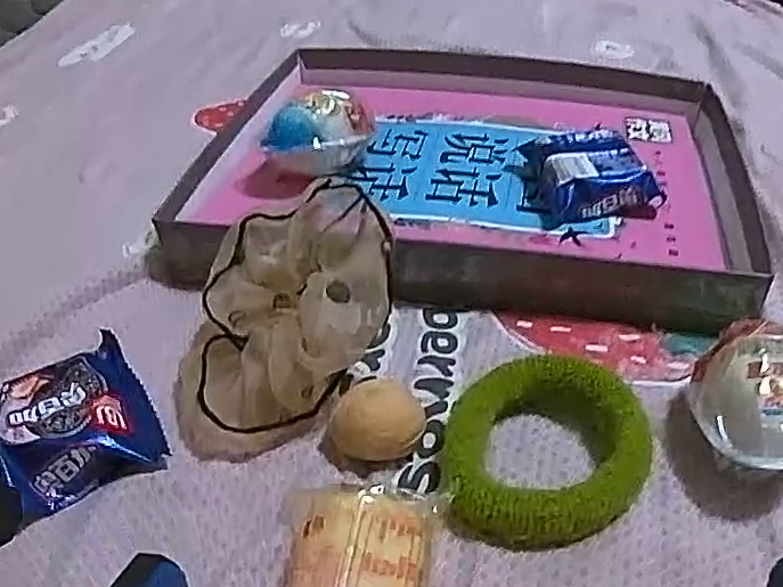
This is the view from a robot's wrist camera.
Give me the direct distance from the blue packet at (74, 425) to the small golden ball at (377, 421).
a. 5 inches
b. 9 inches
c. 1 inch
d. 2 inches
a
Determine whether the small golden ball at (377, 421) is narrower than 3 inches.
a. No
b. Yes
b
